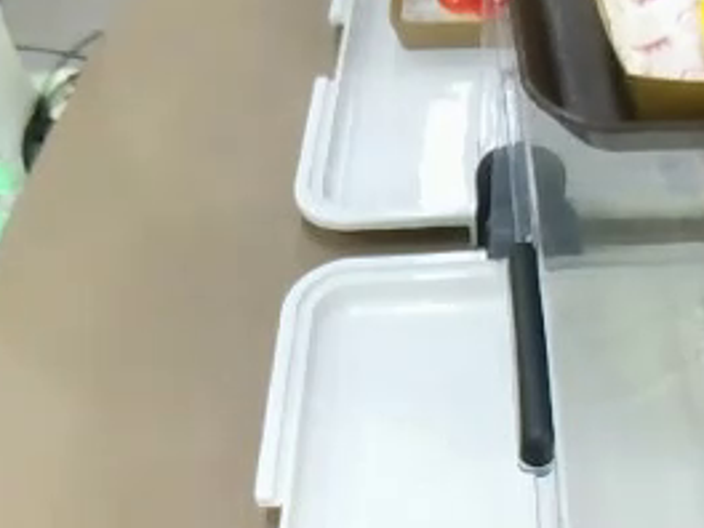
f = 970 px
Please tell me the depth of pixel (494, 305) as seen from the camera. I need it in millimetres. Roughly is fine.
The camera is 591mm from pixel (494, 305).
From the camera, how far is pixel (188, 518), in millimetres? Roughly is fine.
That's 517mm.
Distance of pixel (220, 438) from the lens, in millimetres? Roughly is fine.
Pixel (220, 438) sits about 557mm away.
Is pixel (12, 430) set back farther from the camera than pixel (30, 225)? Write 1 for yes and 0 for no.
0
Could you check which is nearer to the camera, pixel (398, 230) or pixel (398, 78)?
Pixel (398, 230) is the nearer one.
